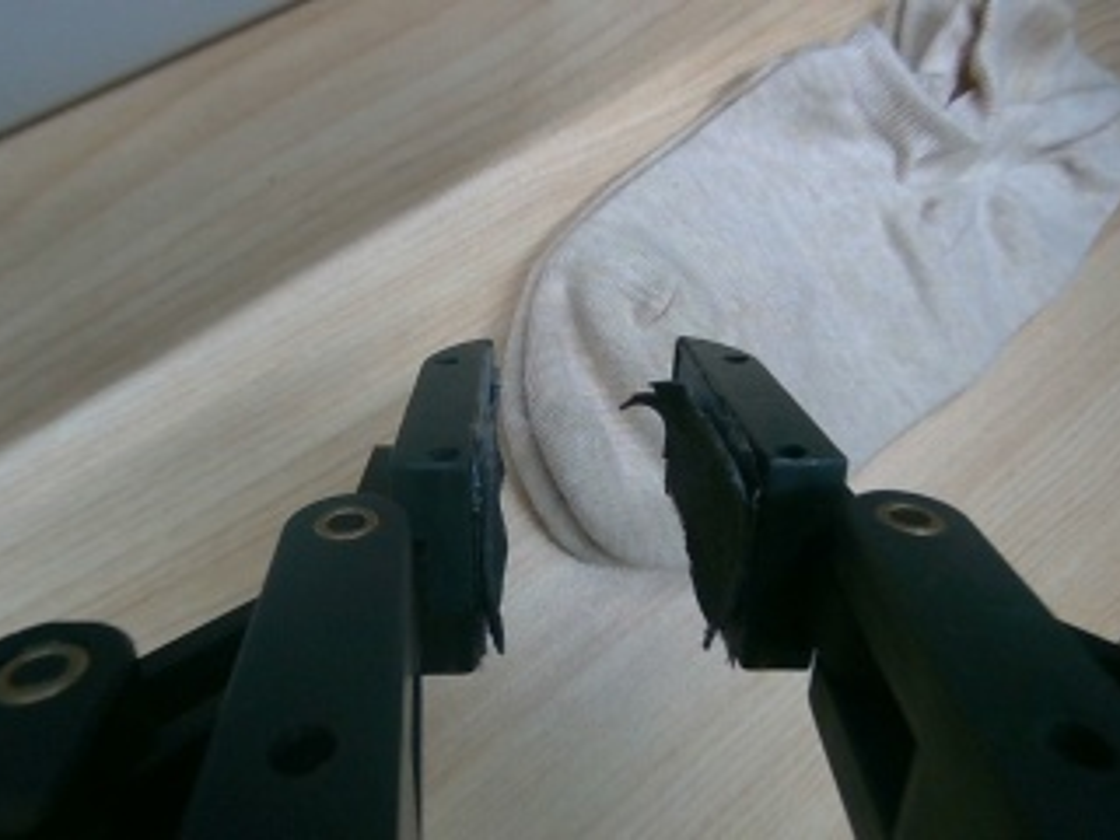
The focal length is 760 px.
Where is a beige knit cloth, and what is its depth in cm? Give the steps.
Pixel: (848, 232)
Opposite edges: (700, 122), (918, 413)
Size in the image = √((918 - 700)² + (413 - 122)²) = 364 px
Physical size ≈ 8.3 cm
Distance from the camera = focal length × physical size / size in the image = 760 × 8.3 / 364 = 17.3 cm
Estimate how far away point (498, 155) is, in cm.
15.6
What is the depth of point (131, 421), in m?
0.13
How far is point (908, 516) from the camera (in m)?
0.08
